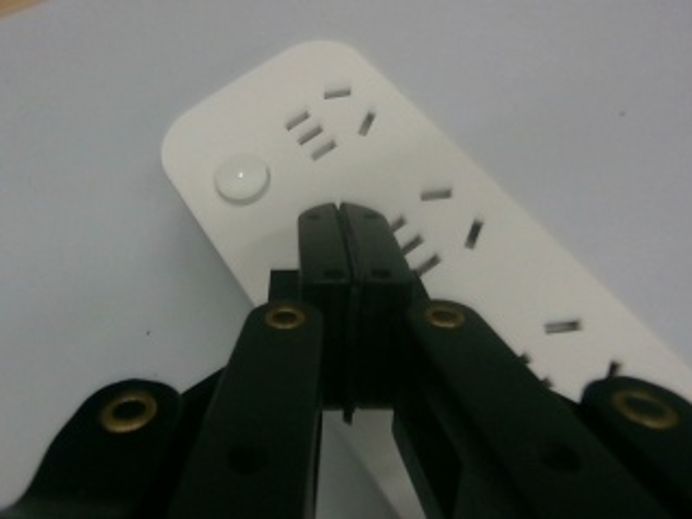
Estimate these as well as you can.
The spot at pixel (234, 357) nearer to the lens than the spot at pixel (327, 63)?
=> Yes
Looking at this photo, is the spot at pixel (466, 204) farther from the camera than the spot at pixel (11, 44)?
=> No
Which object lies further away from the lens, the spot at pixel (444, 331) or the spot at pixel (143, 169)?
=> The spot at pixel (143, 169)
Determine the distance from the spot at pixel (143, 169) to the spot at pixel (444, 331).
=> 133 mm
